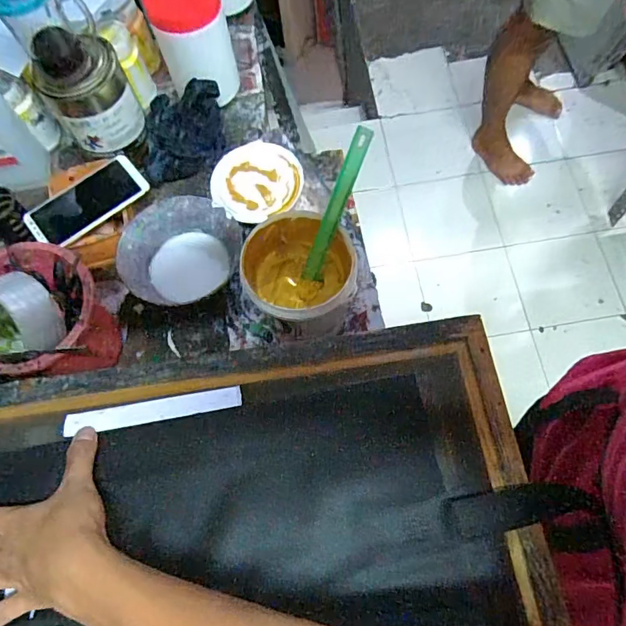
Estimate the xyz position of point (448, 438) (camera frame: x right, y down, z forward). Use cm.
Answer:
(12.5, 11.7, 40.7)

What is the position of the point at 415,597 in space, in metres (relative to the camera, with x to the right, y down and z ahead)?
(0.084, 0.232, 0.342)

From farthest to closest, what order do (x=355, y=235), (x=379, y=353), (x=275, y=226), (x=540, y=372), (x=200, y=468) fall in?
(x=540, y=372) → (x=355, y=235) → (x=275, y=226) → (x=379, y=353) → (x=200, y=468)

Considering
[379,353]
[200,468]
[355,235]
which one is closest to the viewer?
[200,468]

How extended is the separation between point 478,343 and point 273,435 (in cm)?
21.5

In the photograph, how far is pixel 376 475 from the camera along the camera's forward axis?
0.395 m

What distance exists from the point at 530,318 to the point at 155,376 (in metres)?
1.302

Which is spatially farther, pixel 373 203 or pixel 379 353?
pixel 373 203

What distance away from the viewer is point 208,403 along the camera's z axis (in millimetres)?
426

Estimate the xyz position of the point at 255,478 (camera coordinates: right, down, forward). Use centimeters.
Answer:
(-5.0, 14.8, 39.3)

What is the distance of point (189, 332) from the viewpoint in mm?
624

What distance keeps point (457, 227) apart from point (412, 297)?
0.950 ft

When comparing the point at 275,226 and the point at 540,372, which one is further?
the point at 540,372

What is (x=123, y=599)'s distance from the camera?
0.258 m

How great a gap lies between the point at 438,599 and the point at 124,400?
12.96 inches

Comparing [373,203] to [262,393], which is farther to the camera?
[373,203]

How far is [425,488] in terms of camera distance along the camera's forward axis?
15.14 inches

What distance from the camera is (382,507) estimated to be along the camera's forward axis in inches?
14.98

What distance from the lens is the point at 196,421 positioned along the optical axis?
1.375ft

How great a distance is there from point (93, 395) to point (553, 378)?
4.390 ft

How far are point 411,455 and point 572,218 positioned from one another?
1.465 meters

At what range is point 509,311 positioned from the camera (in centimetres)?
146.5

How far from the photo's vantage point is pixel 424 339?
0.447 metres
